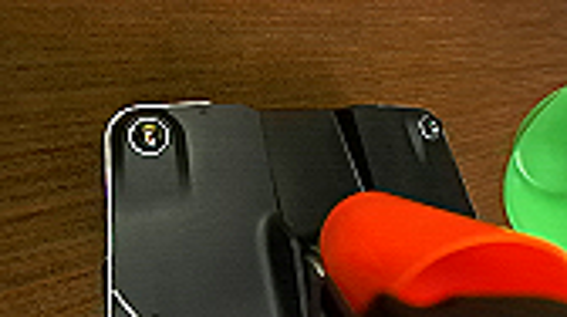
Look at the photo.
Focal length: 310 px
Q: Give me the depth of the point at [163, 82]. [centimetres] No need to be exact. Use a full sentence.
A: From the viewpoint of this photo, the point at [163, 82] is 71 centimetres away.
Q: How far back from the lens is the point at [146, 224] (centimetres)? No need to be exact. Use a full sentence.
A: Relative to the camera, the point at [146, 224] sits at a depth of 40 centimetres.
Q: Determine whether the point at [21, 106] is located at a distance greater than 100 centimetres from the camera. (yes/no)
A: No.
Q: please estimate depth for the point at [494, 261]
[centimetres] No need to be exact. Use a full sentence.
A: The point at [494, 261] has a depth from the camera of 14 centimetres.
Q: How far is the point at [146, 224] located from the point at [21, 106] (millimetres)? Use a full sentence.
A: The Euclidean distance from the point at [146, 224] to the point at [21, 106] measures 347 millimetres.
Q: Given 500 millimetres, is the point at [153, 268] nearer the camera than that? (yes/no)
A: Yes.
